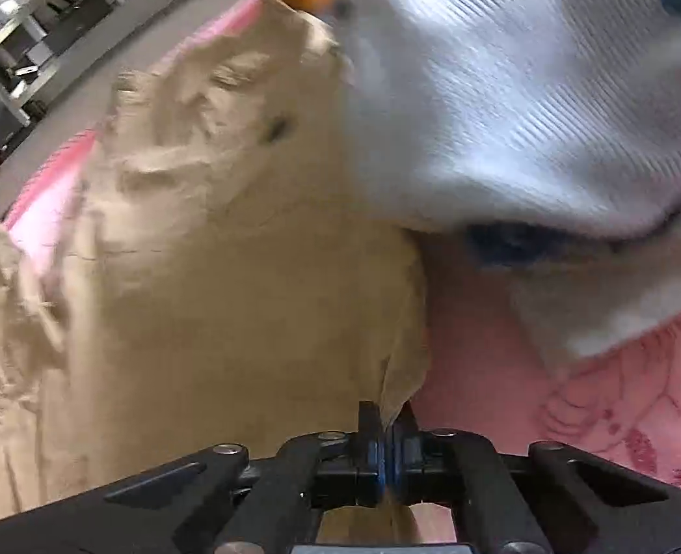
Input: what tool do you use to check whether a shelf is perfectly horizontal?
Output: a spirit level
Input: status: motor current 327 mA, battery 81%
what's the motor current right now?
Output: the motor current is 327 mA.
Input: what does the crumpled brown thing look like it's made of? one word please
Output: paper
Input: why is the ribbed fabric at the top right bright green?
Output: it isn't green, the ribbed fabric is a light grey.
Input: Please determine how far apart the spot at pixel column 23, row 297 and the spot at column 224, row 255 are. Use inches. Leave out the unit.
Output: 8.3
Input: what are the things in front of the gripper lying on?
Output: they're lying on a pink surface with a printed pattern.
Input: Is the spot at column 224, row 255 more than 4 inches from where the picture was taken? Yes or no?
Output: Yes.
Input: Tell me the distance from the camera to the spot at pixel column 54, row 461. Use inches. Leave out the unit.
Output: 9.7
